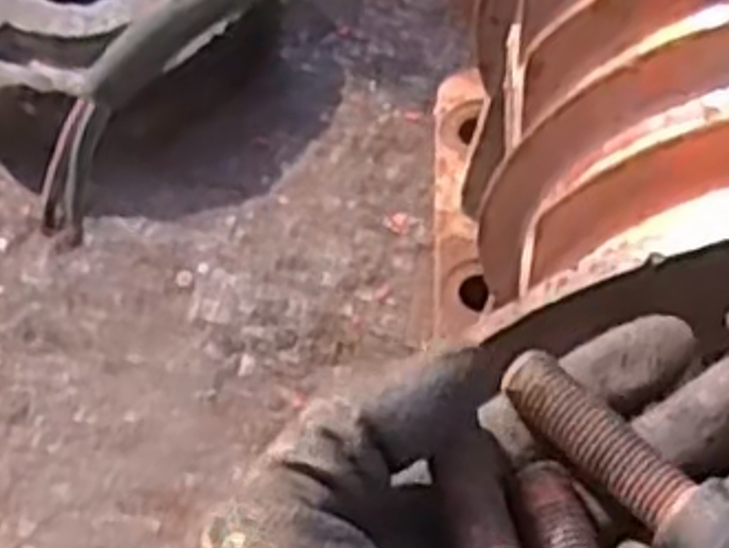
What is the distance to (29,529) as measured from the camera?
771 millimetres

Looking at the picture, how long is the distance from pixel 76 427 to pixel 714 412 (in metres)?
0.541

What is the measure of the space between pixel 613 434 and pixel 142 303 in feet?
1.855

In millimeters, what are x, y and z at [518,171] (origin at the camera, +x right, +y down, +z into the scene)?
(67, -45, 579)

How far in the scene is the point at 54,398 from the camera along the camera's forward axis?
2.660 feet

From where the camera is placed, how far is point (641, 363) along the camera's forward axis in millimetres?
339

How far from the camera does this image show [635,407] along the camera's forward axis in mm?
337

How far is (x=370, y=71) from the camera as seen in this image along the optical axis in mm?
934

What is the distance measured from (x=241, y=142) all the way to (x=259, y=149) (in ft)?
0.043

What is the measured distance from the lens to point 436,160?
0.863m

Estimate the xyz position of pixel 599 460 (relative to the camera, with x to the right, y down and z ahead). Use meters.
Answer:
(0.057, 0.045, 0.318)

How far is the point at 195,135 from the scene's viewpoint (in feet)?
2.991

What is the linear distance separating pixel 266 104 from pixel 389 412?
2.124 ft

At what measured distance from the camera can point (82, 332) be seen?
2.751ft

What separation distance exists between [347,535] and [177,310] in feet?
1.873

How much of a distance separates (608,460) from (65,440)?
53.5 cm

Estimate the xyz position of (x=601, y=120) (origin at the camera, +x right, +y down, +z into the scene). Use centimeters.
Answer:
(9.8, -6.3, 54.4)

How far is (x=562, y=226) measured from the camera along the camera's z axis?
1.750 ft
